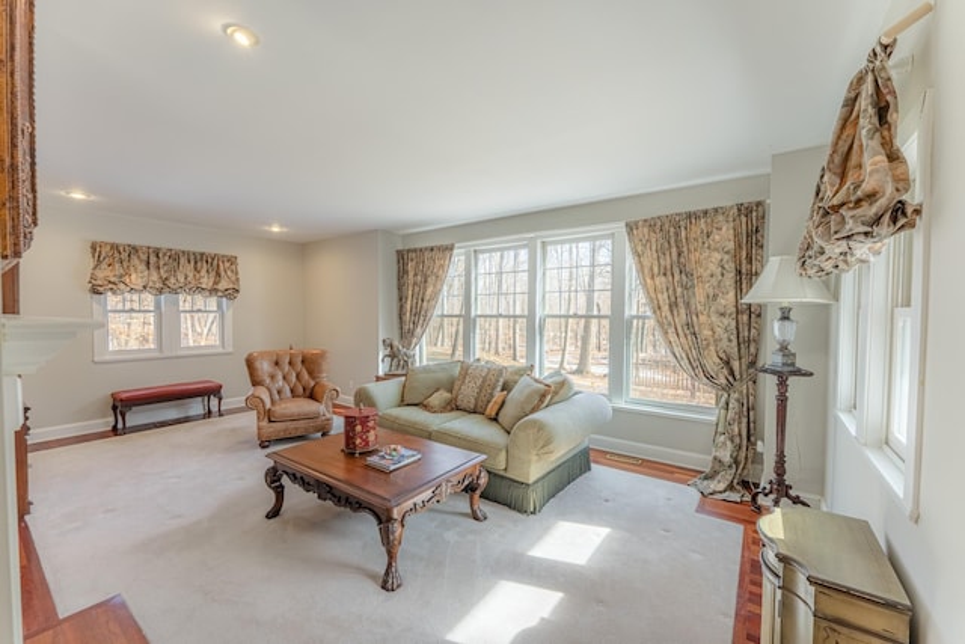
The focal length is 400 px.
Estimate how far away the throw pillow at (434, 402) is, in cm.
380.1
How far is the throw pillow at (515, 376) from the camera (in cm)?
369.3
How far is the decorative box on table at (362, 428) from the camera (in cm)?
269.5
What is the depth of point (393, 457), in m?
2.520
